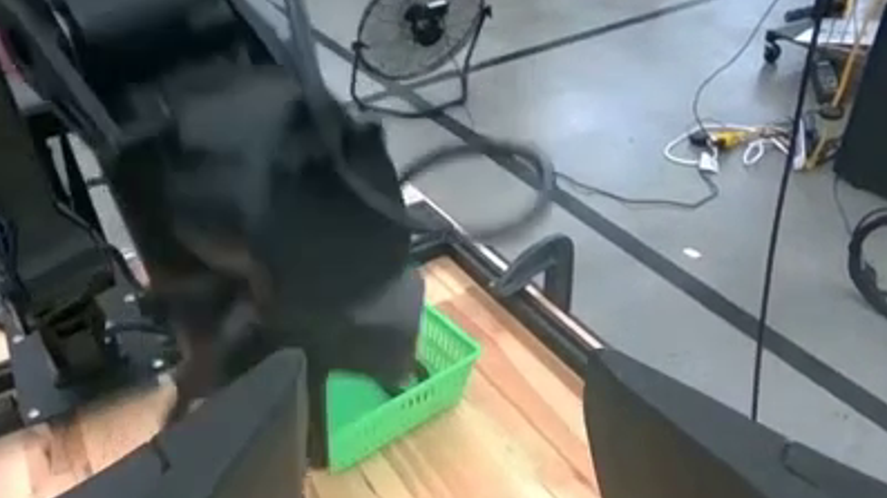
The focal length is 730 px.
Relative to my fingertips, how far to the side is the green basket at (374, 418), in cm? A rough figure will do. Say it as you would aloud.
Two centimetres left

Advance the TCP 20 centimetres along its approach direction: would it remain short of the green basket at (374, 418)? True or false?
True

